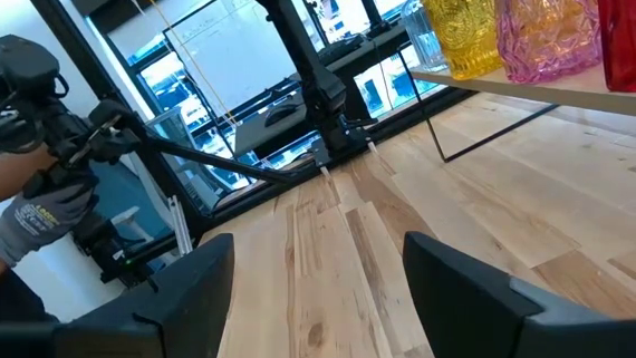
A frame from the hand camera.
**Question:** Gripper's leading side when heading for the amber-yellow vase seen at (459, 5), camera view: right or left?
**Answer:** right

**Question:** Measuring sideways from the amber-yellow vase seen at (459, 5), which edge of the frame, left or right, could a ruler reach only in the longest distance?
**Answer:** left

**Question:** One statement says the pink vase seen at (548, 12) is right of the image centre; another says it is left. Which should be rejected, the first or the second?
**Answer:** the second

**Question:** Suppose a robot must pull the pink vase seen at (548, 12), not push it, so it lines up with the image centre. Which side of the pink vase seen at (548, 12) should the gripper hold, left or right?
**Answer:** left

